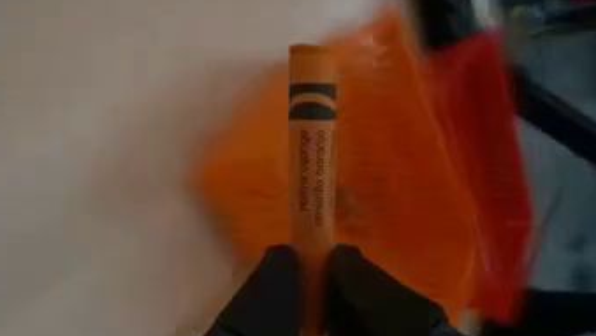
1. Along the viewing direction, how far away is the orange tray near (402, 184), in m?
About 0.313 m
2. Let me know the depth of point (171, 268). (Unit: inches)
About 8.1 in
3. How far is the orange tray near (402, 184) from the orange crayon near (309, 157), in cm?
About 22.3 cm
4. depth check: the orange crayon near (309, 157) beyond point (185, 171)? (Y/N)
N
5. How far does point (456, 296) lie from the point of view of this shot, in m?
About 0.291 m
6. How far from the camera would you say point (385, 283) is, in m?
About 0.084 m
